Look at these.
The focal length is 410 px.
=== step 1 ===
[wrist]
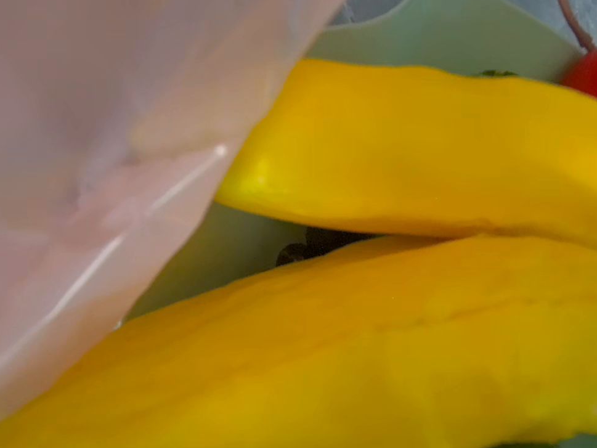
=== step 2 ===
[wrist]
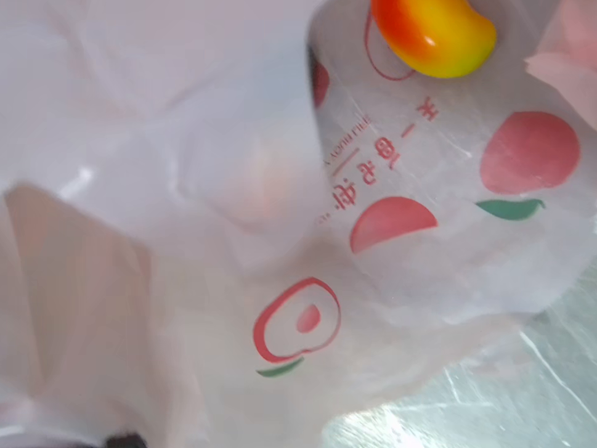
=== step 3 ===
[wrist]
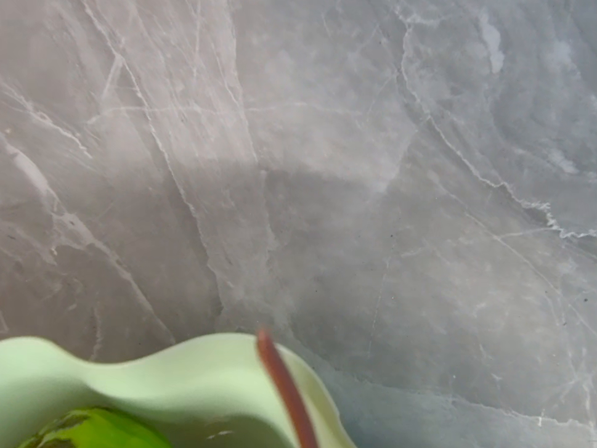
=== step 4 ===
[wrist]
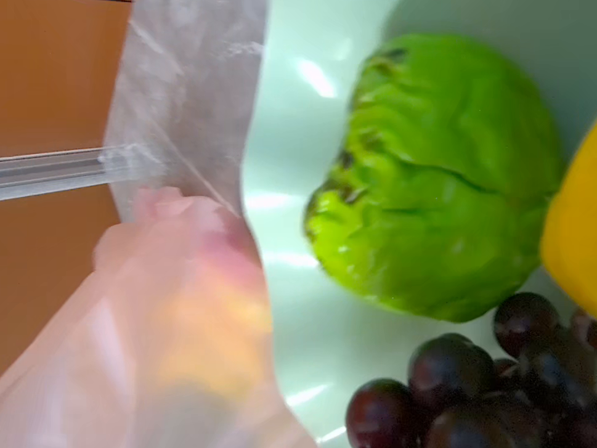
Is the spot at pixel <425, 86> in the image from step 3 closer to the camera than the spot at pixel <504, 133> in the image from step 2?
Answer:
yes
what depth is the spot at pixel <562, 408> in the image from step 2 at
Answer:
22.4cm
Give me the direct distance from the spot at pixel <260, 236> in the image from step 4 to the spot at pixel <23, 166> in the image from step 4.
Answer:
64.3cm
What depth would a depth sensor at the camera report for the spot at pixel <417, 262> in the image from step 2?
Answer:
26.9cm
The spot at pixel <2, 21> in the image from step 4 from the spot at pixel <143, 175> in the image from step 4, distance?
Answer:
17.2cm
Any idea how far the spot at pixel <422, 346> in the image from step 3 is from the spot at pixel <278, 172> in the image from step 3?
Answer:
9.4cm
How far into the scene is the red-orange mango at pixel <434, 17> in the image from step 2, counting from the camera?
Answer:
24.1cm
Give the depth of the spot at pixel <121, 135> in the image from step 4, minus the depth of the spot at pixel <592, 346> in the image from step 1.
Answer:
49.4cm
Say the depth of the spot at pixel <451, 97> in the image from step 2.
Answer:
27.0cm
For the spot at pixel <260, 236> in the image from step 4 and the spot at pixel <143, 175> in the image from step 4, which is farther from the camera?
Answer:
the spot at pixel <143, 175> in the image from step 4
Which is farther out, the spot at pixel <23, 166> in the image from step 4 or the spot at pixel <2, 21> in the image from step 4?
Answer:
the spot at pixel <23, 166> in the image from step 4
